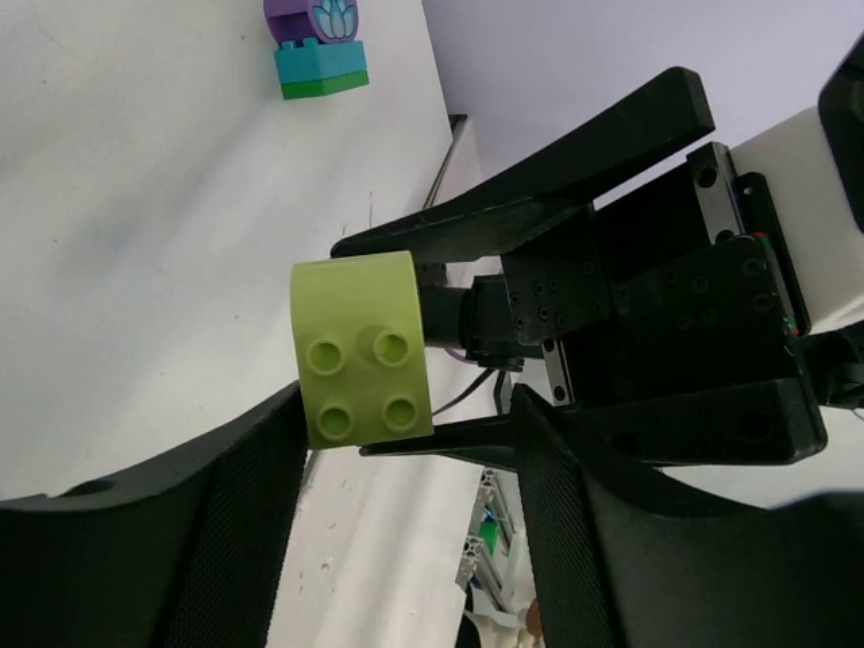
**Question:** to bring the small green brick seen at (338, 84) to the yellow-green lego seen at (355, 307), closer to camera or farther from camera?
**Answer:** closer

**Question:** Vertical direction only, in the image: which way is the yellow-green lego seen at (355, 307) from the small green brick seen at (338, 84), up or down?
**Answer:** down

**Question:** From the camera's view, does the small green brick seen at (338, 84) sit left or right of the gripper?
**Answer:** left

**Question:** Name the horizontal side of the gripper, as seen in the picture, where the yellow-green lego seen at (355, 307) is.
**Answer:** left

